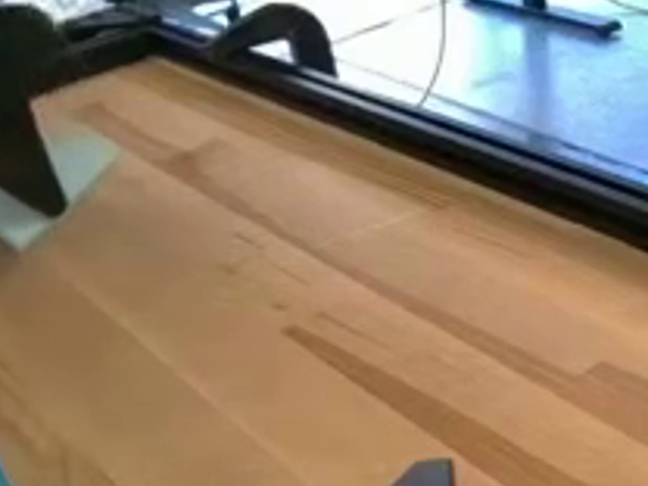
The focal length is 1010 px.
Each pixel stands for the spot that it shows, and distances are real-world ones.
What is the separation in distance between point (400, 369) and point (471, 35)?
316.8cm

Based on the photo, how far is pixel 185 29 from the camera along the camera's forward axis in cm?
80.3

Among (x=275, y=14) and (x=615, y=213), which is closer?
(x=615, y=213)

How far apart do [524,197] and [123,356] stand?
204 mm

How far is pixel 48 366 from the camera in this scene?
1.460 feet

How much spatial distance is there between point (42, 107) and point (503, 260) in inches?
16.22

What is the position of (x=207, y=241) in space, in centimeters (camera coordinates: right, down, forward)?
(-5.5, 0.0, 52.2)

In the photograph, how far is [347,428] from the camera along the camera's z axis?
1.207 feet

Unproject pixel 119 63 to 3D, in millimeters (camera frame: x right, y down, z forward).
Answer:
(-148, -133, 811)

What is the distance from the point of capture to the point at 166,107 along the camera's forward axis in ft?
2.310

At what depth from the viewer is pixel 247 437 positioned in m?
0.374

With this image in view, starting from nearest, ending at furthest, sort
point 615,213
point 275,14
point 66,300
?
point 615,213 → point 66,300 → point 275,14

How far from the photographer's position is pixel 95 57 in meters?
0.806

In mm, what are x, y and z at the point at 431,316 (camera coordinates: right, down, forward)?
(46, 31, 422)

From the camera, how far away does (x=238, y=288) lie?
0.474 metres

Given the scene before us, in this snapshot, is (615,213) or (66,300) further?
(66,300)

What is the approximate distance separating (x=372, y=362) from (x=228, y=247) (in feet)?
0.442

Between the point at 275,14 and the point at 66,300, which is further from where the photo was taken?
the point at 275,14

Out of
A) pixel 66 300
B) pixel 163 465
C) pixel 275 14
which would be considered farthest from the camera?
pixel 275 14

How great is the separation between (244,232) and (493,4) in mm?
3254

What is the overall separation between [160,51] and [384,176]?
12.70 inches

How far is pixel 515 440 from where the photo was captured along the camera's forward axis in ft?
1.127

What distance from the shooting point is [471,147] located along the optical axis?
0.536m
